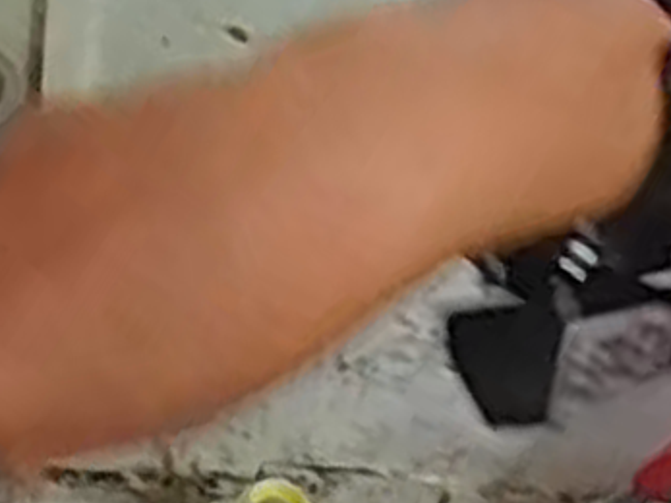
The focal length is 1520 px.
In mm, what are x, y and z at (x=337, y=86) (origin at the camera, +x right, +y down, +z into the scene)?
(0, -32, 305)

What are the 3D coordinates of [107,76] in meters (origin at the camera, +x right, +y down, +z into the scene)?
(-0.169, -0.130, 1.126)

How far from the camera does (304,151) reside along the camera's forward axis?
0.302 metres

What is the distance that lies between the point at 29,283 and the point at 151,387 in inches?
1.27

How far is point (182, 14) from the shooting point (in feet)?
3.622

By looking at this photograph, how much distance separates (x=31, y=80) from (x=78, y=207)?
83.4cm

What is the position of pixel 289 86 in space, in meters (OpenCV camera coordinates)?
(-0.010, -0.033, 0.307)

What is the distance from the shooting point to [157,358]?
0.986 feet

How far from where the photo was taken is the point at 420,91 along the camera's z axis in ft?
1.004

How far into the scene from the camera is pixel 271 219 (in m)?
0.300

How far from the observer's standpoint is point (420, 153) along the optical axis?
304 mm

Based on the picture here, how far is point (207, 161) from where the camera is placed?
0.304m

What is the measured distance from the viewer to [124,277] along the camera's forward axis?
299 mm

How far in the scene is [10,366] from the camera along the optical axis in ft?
0.995
